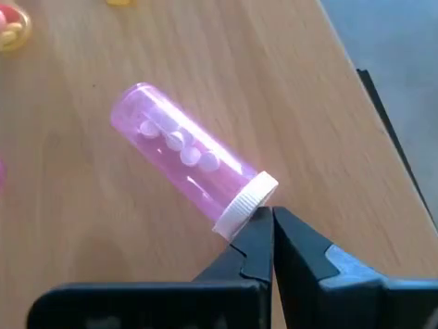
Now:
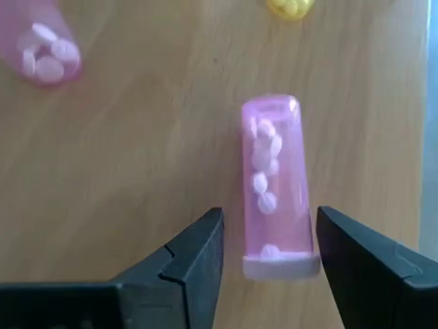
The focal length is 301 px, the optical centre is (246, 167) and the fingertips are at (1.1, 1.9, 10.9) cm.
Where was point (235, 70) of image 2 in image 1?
[113, 80]
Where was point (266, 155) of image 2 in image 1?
[174, 133]
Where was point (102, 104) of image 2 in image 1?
[32, 182]
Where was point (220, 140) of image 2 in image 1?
[129, 157]
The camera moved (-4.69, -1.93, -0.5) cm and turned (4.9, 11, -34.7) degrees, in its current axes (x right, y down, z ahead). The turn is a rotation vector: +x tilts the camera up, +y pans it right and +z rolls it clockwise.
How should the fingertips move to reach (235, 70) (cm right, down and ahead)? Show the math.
Same point in image 1: (113, 80)
Lens distortion: small
Without the rotation = (113, 80) rotated by (-4.9, -11, 34.7) degrees = (120, 19)
Disparity in x = 120 − 235 = -115 px
Pixels from centre = 120 − 246 = -126 px
Depth = (focal length × move right − pixels from centre × move ahead) ÷ disparity = (301 × (-4.69) − (-126) × (-0.5)) ÷ (-115) = (-1411.69 − 63) ÷ (-115) = -1474.69 ÷ (-115) = 12.8 cm
Right of the camera = (x − centre x) × depth ÷ focal length = (235 − 246) × 12.8 ÷ 301 = -0.5 cm
Down from the camera = (y − centre y) × depth ÷ focal length = (70 − 167) × 12.8 ÷ 301 = -4.1 cm
Offset = (right, down, depth) − fingertips = (-0.5, -4.1, 12.8) − (1.1, 1.9, 10.9) = (-1.6, -6.0, 1.9) cm
If I closed now, would that point be between the fingertips? no
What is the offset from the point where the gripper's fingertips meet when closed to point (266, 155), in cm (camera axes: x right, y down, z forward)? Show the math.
Same point in image 1: (174, 133)
Lens distortion: small
Without the rotation = (174, 133) rotated by (-4.9, -11, 34.7) degrees = (141, 102)
Disparity in x = 141 − 266 = -125 px
Pixels from centre = 141 − 246 = -105 px
Depth = (focal length × move right − pixels from centre × move ahead) ÷ disparity = (301 × (-4.69) − (-105) × (-0.5)) ÷ (-125) = (-1411.69 − 52.5) ÷ (-125) = -1464.19 ÷ (-125) = 11.7 cm
Right of the camera = (x − centre x) × depth ÷ focal length = (266 − 246) × 11.7 ÷ 301 = 0.8 cm
Down from the camera = (y − centre y) × depth ÷ focal length = (155 − 167) × 11.7 ÷ 301 = -0.5 cm
Offset = (right, down, depth) − fingertips = (0.8, -0.5, 11.7) − (1.1, 1.9, 10.9) = (-0.3, -2.4, 0.8) cm
If I closed now, would that point be between the fingertips? no
